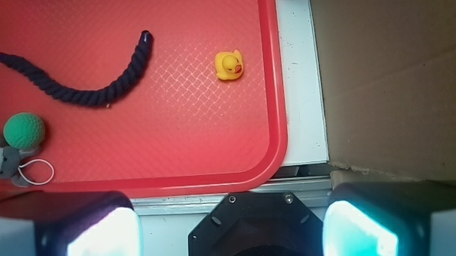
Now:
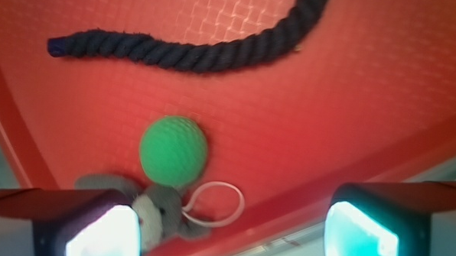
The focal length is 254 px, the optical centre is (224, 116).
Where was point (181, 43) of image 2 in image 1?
[55, 81]
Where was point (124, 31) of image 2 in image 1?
[34, 64]
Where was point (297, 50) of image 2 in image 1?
[109, 107]
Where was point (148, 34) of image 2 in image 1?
[43, 70]
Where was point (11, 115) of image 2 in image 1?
out of view
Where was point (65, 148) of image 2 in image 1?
out of view
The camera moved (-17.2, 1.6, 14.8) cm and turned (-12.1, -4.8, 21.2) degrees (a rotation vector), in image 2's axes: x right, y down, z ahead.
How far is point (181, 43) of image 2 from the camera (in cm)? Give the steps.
In image 1: (55, 81)
Lens distortion: too large to triangulate
Depth by eye ~ 17.9 cm
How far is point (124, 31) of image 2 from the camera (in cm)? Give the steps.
In image 1: (34, 64)
Lens distortion: too large to triangulate
Depth by eye ~ 18.4 cm
